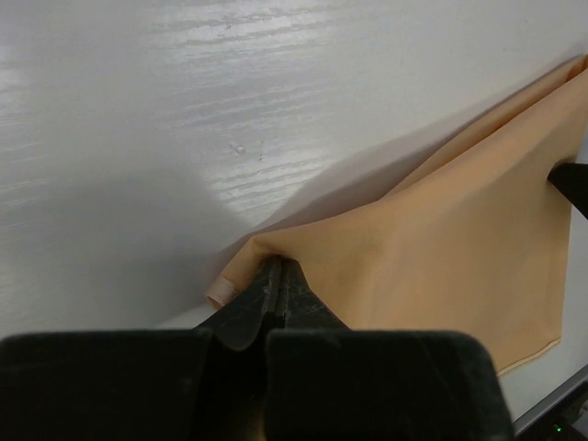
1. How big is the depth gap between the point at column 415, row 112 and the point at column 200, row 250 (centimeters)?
approx. 2.4 centimeters
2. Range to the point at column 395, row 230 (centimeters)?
approx. 16.8 centimeters
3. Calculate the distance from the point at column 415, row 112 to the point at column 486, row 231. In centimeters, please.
approx. 10.1 centimeters
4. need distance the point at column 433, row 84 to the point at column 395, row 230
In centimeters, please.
approx. 6.6 centimeters
